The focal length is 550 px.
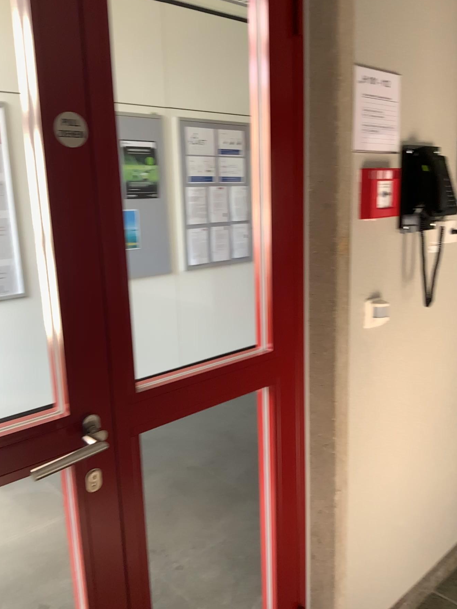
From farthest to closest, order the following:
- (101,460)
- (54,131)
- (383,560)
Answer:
(383,560) > (101,460) > (54,131)

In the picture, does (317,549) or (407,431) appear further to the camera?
(407,431)

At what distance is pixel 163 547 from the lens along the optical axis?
7.78 ft

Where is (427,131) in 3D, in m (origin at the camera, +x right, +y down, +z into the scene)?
(0.62, -0.54, 1.71)

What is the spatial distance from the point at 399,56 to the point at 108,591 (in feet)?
5.08

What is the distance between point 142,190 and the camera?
166 inches

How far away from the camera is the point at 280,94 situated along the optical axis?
132 cm

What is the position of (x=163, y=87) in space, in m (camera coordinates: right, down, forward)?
(-0.50, -1.65, 4.21)

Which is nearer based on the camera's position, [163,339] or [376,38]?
[376,38]

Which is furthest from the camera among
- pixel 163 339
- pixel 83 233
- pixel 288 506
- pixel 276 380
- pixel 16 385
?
pixel 163 339

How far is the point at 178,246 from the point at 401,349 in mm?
2954

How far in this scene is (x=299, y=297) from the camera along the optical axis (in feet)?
4.80

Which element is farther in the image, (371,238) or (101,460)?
(371,238)

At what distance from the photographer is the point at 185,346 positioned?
4726mm

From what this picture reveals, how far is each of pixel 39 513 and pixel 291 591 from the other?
1.54 meters

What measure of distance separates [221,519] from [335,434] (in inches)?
49.6

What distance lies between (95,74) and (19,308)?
292cm

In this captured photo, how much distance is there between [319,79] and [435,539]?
180cm

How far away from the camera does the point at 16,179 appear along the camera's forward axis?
3.51 m

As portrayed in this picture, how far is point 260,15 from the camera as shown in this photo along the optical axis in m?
1.26

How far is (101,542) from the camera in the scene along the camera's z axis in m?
1.12

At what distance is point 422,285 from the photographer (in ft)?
5.98

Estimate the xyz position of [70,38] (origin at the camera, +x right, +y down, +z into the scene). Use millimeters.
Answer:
(-270, -455, 949)
